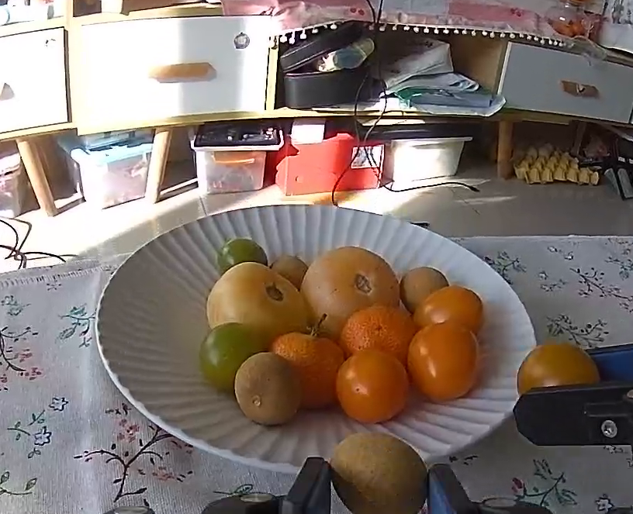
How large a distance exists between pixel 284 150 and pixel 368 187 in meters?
0.210

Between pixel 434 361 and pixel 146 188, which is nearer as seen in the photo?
pixel 434 361

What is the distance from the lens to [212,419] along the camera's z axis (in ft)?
0.695

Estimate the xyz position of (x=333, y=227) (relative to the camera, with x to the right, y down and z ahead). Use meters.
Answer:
(0.010, -0.018, 0.352)

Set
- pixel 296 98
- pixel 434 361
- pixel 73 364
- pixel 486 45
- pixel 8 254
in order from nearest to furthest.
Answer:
pixel 434 361 → pixel 73 364 → pixel 8 254 → pixel 296 98 → pixel 486 45

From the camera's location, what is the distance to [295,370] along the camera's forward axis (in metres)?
0.227

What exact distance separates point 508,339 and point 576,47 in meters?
1.262

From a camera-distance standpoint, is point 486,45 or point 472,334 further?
point 486,45

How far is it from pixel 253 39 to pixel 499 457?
3.183 feet

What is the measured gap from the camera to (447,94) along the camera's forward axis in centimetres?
118.2

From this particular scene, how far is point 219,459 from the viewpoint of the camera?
0.759ft

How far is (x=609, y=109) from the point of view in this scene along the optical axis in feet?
4.457

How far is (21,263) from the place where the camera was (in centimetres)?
94.2

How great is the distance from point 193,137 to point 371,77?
38.6 centimetres

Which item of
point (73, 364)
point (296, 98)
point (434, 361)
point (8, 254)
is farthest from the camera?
point (296, 98)

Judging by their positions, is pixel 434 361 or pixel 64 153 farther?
pixel 64 153

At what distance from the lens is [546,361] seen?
0.169 m

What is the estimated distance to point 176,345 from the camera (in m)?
0.260

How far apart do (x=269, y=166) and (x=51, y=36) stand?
0.552m

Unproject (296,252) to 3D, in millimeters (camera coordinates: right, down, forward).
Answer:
(-12, -3, 339)

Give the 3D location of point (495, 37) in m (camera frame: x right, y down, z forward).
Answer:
(0.389, -0.511, 1.207)

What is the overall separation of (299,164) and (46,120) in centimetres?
52.6

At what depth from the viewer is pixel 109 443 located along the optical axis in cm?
22.5
